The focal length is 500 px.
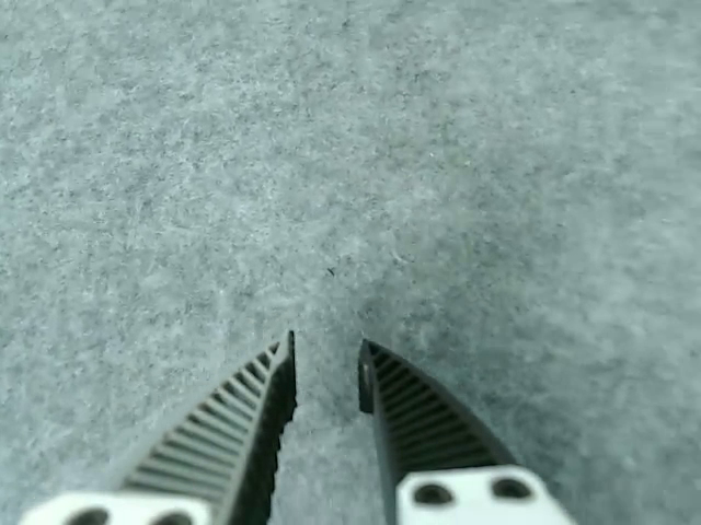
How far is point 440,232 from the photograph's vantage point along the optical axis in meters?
0.18

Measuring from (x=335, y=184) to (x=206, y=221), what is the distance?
0.164ft

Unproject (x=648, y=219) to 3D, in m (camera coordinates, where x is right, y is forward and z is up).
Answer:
(0.107, 0.174, 0.014)

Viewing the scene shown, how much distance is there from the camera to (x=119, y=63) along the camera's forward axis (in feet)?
0.70

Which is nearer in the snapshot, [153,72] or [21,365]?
[21,365]

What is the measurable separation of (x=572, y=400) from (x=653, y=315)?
4.0 centimetres

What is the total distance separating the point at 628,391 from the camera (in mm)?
156

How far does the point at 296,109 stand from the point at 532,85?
9.3cm

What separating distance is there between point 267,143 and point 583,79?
0.12 meters

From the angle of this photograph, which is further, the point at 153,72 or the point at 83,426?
the point at 153,72

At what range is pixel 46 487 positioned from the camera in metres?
0.16

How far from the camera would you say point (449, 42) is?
0.20 meters

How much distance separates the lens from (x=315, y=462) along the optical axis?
154 millimetres

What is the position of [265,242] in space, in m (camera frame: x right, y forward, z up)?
(-0.027, 0.181, 0.006)

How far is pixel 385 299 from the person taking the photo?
0.559 feet

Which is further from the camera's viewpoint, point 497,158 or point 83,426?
point 497,158

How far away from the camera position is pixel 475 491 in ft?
0.24

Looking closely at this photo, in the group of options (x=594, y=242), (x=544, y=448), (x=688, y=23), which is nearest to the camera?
(x=544, y=448)

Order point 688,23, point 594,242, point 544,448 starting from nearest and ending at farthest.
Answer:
1. point 544,448
2. point 594,242
3. point 688,23

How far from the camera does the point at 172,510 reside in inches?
2.76

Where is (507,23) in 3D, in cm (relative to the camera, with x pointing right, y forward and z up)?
(6.9, 20.5, 9.6)

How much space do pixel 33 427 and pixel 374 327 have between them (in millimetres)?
118

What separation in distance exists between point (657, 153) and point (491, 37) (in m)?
0.08
